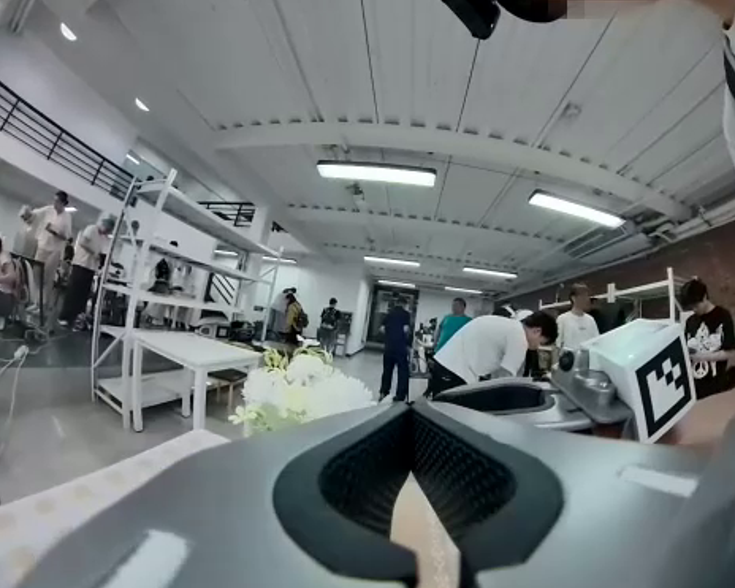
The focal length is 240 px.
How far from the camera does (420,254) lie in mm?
4850

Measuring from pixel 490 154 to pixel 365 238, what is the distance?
10.352 feet

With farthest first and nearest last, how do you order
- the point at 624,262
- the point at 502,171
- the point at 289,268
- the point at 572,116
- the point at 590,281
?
the point at 289,268 → the point at 590,281 → the point at 624,262 → the point at 502,171 → the point at 572,116

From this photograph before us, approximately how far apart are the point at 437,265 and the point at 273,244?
3.698m

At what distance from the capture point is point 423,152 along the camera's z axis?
89.29 inches

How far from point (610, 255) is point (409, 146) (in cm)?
399.8

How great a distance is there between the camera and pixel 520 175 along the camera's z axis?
215.0cm

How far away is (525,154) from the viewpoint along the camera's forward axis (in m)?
1.715

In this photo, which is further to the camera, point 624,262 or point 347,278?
point 347,278

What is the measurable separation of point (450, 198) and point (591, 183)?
1.798 meters

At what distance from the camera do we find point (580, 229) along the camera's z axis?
273.8cm

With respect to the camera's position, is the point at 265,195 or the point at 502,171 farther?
the point at 265,195

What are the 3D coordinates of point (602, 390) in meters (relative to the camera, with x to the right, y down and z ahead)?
(0.145, 0.064, 0.101)

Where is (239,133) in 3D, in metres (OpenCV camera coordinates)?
(-1.458, -1.720, 2.255)

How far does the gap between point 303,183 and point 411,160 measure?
1.696m

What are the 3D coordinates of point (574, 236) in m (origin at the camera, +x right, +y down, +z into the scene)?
(3.377, -0.964, 2.993)

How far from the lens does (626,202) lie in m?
1.795

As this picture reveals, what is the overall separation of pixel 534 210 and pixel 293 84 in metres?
3.218

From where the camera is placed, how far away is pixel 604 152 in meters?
1.381

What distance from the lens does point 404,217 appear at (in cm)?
386.5

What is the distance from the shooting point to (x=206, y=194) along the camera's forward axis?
719.0 cm

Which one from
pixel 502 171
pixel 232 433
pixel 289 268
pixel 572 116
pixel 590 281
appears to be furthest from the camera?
pixel 289 268

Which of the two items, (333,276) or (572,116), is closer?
(572,116)
